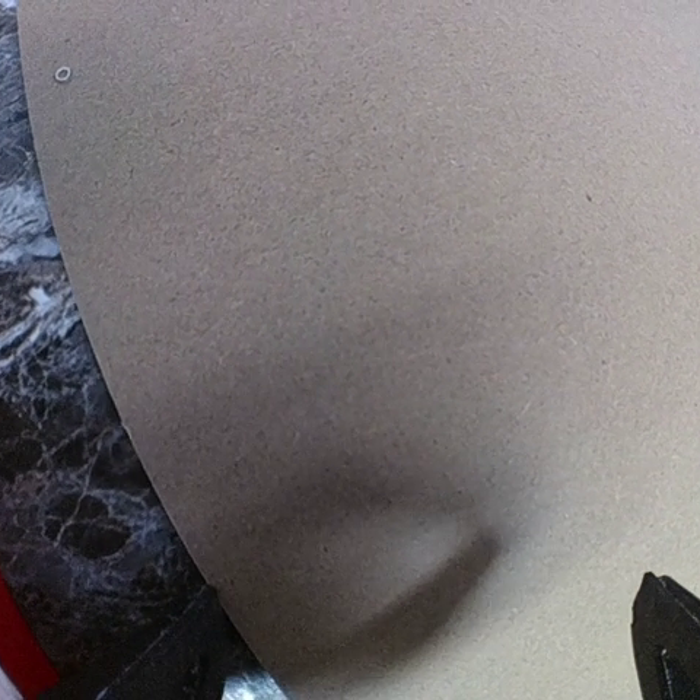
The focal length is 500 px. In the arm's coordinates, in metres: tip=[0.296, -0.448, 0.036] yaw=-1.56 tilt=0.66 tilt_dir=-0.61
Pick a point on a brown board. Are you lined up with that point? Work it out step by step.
Brown board: at (457, 290)
Going straight down, the gripper lands at: (399, 588)
Offset right in the image ≈ 0.015 m
Offset up in the image ≈ 0.071 m
Image right, in the arm's axes = (cos(yaw), sin(yaw)) = (cos(-1.56), sin(-1.56)) = (0.011, -1.000)
Image up, in the arm's axes = (-sin(yaw), cos(yaw)) = (1.000, 0.011)
Move = offset right * image right + offset up * image up = 0.015 * (0.011, -1.000) + 0.071 * (1.000, 0.011) = (0.071, -0.014) m
New position = tip + move = (0.296, -0.448) + (0.071, -0.014) = (0.367, -0.462) m
Length of the move = sqrt(0.071^2 + (-0.014)^2) = 0.072 m
Lined up (within 0.02 m)? 0.072 >= 0.02, so no
